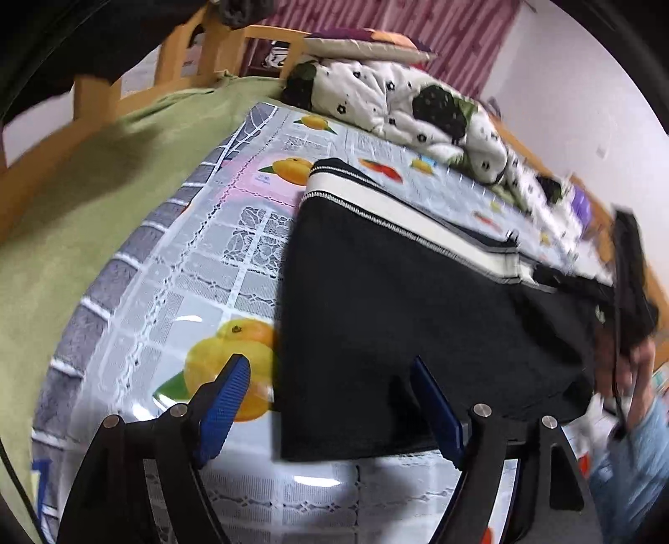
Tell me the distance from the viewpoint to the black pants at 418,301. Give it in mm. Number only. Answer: 186
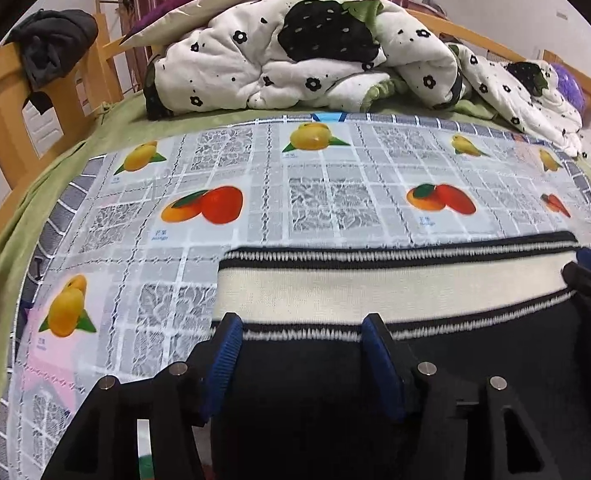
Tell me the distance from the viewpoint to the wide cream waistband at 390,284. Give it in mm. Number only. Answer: 120
